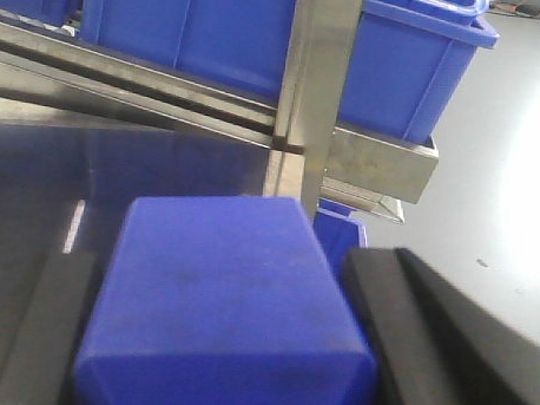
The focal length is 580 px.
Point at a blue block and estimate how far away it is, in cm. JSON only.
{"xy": [223, 327], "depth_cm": 8.3}
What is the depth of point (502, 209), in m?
1.928
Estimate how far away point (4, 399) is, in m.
0.076
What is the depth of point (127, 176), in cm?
55.2
